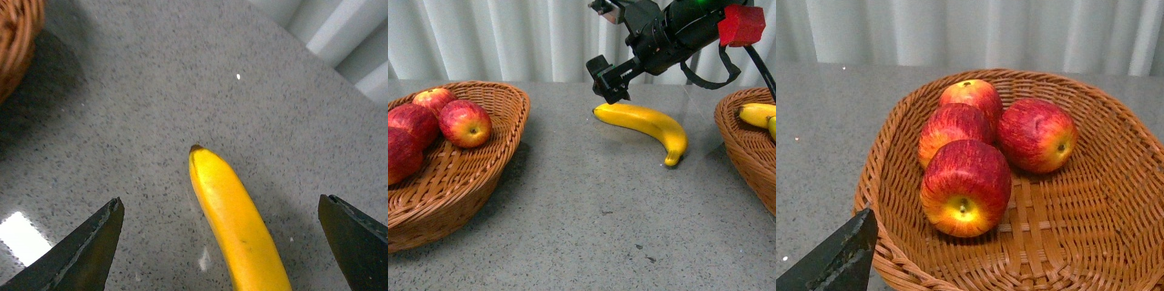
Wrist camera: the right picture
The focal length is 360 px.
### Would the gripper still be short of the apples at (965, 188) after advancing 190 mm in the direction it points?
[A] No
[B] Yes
A

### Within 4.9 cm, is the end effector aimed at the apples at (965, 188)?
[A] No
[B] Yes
A

